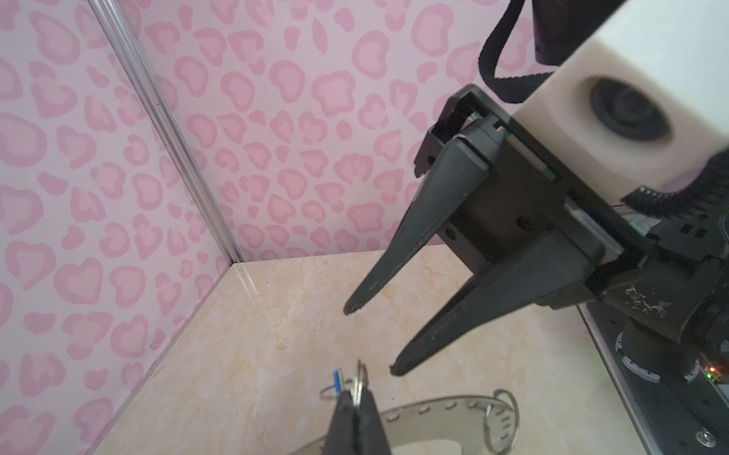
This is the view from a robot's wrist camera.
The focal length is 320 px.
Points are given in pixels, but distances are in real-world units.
The distance of pixel (669, 279) from pixel (139, 72) is about 85.8 cm.
Pixel (182, 203) appears at a camera distance of 71.1 cm.
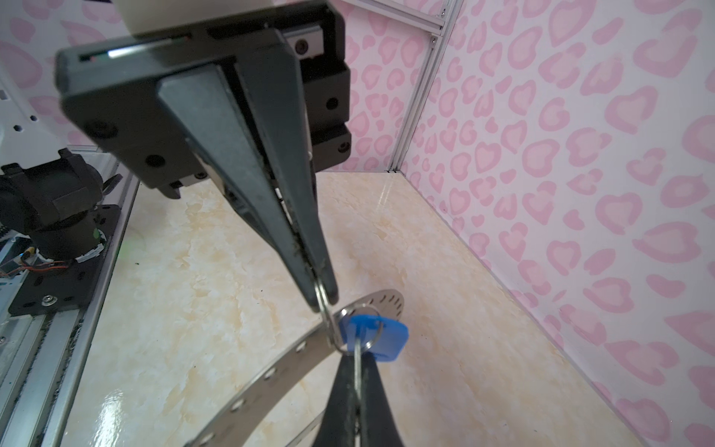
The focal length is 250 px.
The distance of pixel (320, 391) from pixel (162, 417) is about 17.5 cm.
Pixel (320, 391) appears at a camera distance of 32.8 cm.
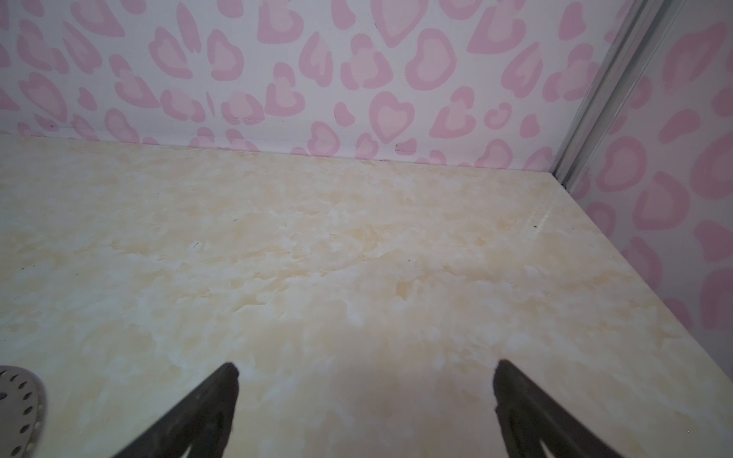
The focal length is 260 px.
The distance of pixel (201, 371) from pixel (165, 419) is about 14.3 cm.
Pixel (201, 371) appears at a camera distance of 18.5 cm.
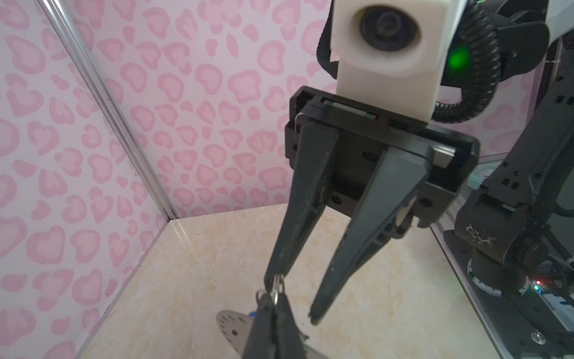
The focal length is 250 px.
The distance of pixel (67, 347) from pixel (457, 353) is about 69.4 cm.
Pixel (564, 185) appears at a camera distance of 31.0 cm.
